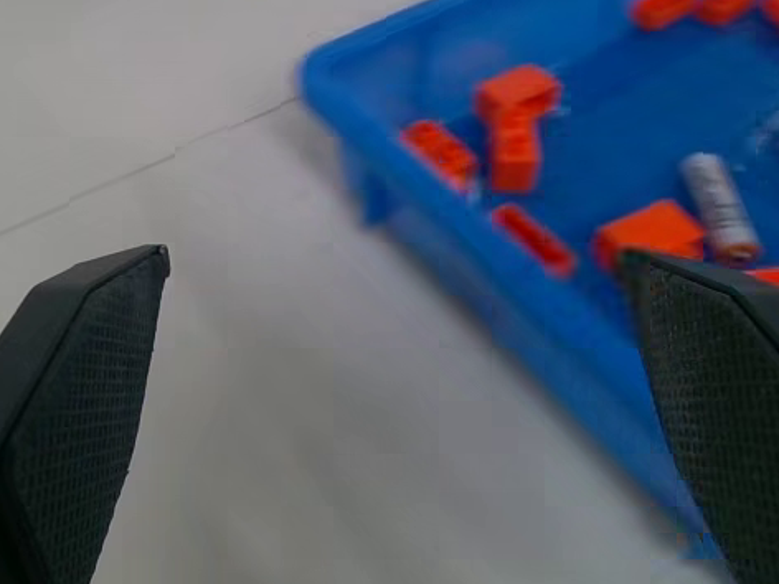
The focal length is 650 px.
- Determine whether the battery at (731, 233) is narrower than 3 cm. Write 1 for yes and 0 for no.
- 1
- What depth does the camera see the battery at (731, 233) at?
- Roughly 22.8 cm from the viewpoint.
